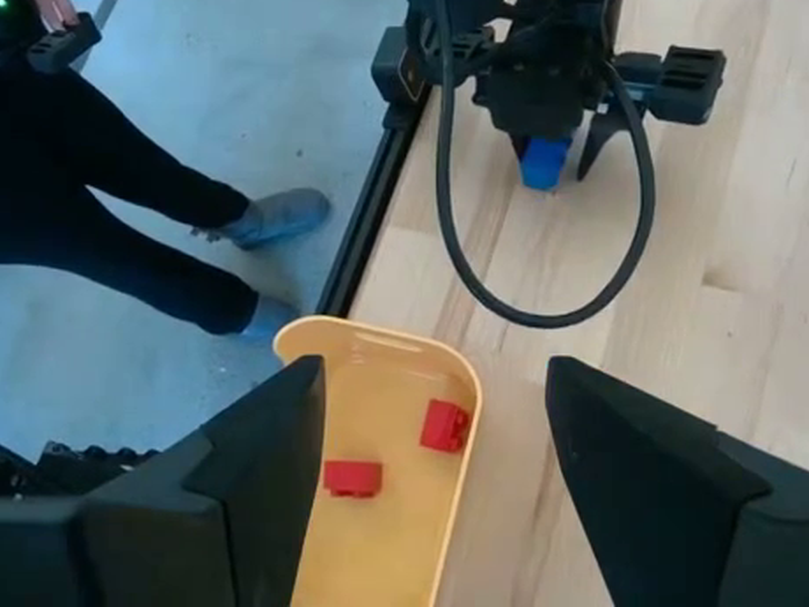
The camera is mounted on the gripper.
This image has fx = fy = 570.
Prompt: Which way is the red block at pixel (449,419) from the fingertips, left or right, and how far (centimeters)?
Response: 3.9 cm right, roughly.

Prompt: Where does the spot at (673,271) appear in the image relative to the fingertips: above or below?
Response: In the image, the spot at (673,271) is above the fingertips.

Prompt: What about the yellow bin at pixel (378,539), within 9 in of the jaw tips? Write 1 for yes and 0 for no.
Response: 0

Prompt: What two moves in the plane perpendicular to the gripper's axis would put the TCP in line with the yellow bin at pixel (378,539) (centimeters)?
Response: Go 0.7 cm left and 24.7 cm down.

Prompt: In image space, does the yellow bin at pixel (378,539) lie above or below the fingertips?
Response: In the photo, the yellow bin at pixel (378,539) is below the fingertips.

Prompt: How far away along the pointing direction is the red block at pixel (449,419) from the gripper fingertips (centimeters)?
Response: 22.6 cm.

